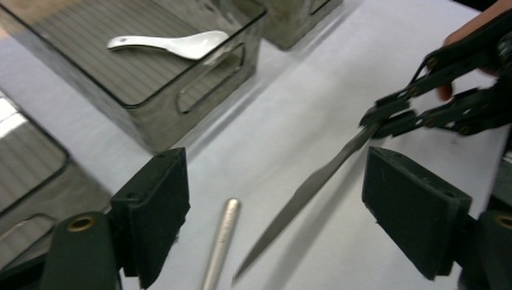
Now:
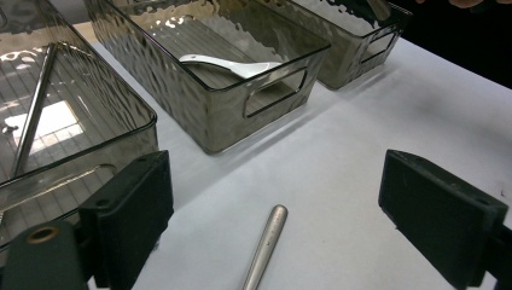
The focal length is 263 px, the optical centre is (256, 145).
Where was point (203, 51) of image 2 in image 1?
[135, 26]
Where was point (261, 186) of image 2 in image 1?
[213, 181]
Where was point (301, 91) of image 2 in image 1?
[244, 67]
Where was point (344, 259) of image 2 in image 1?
[297, 240]
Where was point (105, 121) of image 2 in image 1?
[39, 138]
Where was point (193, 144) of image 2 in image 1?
[138, 147]
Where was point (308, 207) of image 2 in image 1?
[261, 194]
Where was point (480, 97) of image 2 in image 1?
[446, 28]
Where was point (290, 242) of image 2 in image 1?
[244, 233]
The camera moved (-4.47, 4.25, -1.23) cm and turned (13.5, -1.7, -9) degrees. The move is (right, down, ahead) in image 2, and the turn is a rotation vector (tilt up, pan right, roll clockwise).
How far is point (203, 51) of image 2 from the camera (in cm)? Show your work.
In image 1: (135, 26)
Lens distortion: small
Corrected for the turn = (135, 26) rotated by (-13.5, 1.7, 9) degrees = (167, 80)
Disparity in x = 167 − 203 = -36 px
Pixels from centre = 167 − 256 = -89 px
Depth = (focal length × move right − pixels from centre × move ahead) ÷ disparity = (263 × (-4.47) − (-89) × (-1.23)) ÷ (-36) = (-1175.61 − 109.47) ÷ (-36) = -1285.08 ÷ (-36) = 35.7 cm
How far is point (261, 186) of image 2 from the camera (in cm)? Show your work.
In image 1: (213, 181)
Lens distortion: small
Corrected for the turn = (213, 181) rotated by (-13.5, 1.7, 9) degrees = (208, 240)
Disparity in y = 240 − 186 = 54 px
Pixels from centre = 240 − 145 = 95 px
Depth = (focal length × move down − pixels from centre × move ahead) ÷ disparity = (263 × 4.25 − 95 × (-1.23)) ÷ 54 = (1117.75 − (-116.85)) ÷ 54 = 1234.6 ÷ 54 = 22.9 cm
